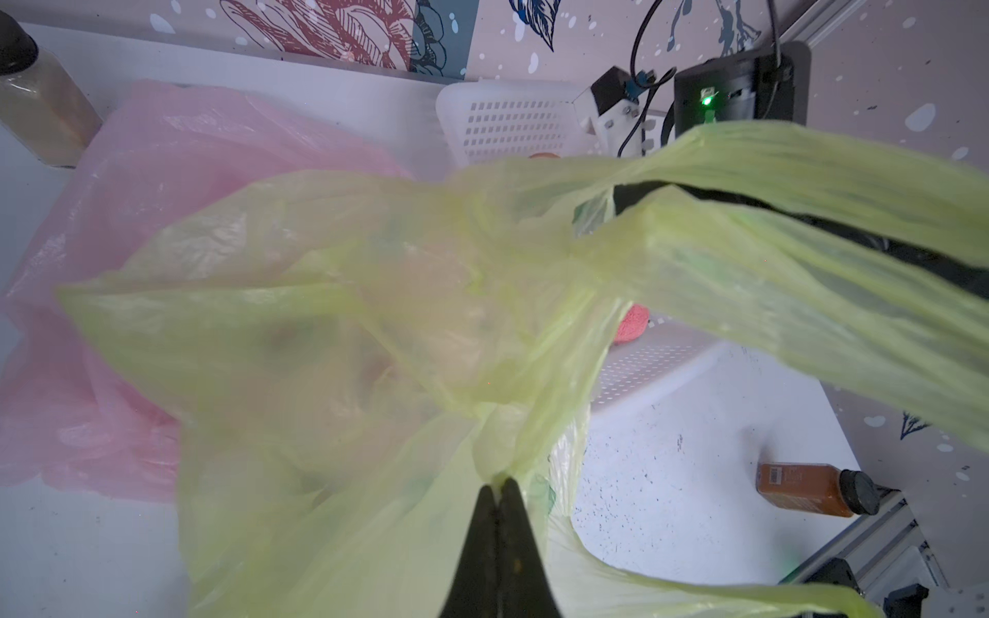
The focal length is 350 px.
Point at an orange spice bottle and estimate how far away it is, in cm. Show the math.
Position in the image: (815, 487)
Edge pixels: (815, 512), (821, 464)
Span in the image = sqrt((821 - 815)^2 + (512 - 464)^2) = 48 px
Real span: about 5.4 cm
Distance = focal length * real span / span in the image = 350 * 5.4 / 48 = 39.4 cm
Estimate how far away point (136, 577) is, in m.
0.239
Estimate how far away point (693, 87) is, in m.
0.215
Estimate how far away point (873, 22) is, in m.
0.547
